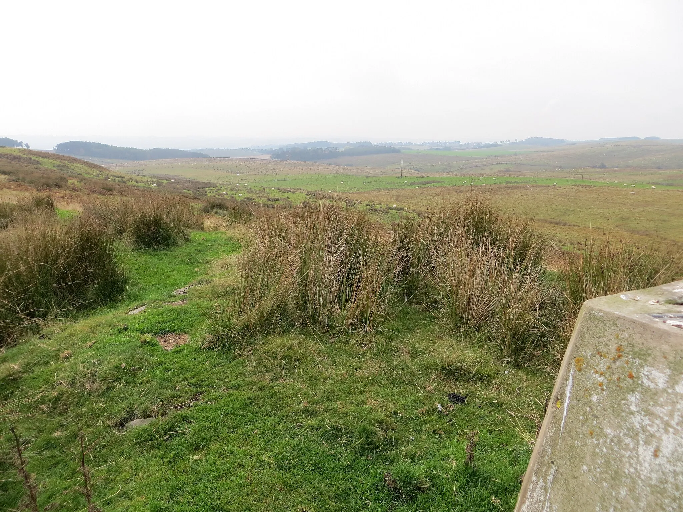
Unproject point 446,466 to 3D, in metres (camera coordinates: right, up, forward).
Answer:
(0.78, -1.56, 2.51)

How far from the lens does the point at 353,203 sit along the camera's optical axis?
6.65 metres

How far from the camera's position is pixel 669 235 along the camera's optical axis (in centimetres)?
934

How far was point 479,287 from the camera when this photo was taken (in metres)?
4.67

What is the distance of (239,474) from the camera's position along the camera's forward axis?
2.41m

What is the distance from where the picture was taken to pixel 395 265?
18.3 ft

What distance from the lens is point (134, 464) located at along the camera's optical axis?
8.11ft

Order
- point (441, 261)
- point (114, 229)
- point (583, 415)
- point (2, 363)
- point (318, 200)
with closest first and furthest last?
point (583, 415) < point (2, 363) < point (441, 261) < point (318, 200) < point (114, 229)

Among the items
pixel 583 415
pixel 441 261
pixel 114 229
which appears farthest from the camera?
pixel 114 229

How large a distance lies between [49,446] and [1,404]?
0.79m

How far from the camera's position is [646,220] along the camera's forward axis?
54.1 ft

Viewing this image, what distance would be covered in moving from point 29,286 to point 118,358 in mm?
2106

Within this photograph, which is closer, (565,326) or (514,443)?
(514,443)

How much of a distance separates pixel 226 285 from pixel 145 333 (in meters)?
1.65

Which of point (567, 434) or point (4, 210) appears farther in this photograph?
point (4, 210)

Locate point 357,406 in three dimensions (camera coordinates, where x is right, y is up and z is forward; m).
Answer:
(0.15, -1.41, 3.16)

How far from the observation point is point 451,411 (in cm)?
319

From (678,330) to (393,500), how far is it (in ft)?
6.61

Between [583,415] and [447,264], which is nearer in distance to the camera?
[583,415]

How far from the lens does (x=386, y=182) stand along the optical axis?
7288cm

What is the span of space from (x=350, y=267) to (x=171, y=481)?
340 centimetres

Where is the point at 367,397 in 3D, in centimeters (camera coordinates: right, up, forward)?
(25, -139, 332)

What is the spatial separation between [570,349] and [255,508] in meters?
2.11
